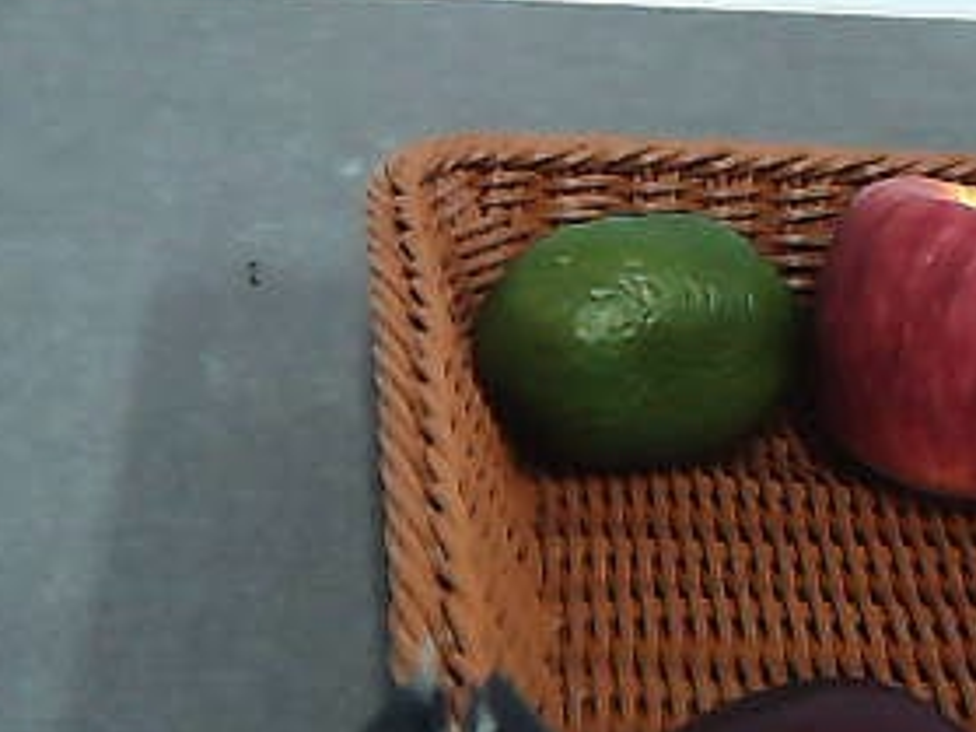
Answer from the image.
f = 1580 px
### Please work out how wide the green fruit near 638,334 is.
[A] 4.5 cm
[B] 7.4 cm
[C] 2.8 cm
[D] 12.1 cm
B

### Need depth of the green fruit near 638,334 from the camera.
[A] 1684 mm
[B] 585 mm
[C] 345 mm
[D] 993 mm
C

